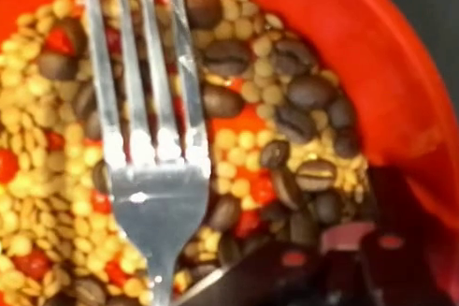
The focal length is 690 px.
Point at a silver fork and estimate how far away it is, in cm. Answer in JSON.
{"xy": [158, 172], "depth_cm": 16.4}
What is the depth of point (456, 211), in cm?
14.4
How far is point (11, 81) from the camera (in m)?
0.17
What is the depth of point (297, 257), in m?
0.12
